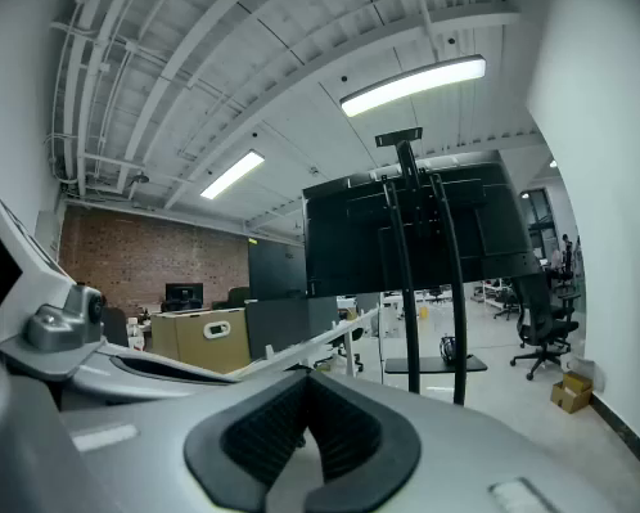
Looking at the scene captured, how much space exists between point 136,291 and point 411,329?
3.566m

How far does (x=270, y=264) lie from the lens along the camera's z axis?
1031 mm

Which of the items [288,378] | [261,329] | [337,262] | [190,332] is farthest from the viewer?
[337,262]

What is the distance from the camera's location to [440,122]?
75.41 inches

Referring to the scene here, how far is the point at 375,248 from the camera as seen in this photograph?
935 millimetres

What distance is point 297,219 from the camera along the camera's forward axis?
4.149 meters

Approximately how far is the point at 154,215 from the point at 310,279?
10.643ft

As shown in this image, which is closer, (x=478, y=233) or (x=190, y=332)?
(x=190, y=332)

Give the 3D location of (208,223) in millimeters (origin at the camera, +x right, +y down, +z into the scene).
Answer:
(-2185, -700, 3490)

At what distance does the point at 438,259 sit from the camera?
2.596ft

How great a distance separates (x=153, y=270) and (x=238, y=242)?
1.894m

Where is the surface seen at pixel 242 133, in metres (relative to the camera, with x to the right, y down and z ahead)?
(-0.773, -1.281, 1.745)

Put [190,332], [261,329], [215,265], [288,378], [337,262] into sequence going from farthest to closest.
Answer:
[215,265] > [337,262] > [261,329] > [190,332] > [288,378]

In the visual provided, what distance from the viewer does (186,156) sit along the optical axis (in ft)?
6.742

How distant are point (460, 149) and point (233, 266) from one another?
4531 mm

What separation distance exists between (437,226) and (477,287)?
5.793m

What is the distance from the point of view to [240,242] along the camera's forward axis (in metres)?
4.186

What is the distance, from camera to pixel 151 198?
8.548 ft

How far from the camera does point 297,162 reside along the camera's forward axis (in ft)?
8.541

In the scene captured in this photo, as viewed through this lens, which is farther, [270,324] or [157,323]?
[270,324]

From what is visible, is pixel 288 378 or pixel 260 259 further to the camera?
pixel 260 259

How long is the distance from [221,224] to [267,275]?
10.996ft

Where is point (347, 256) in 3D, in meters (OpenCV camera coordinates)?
(0.143, -0.001, 0.992)
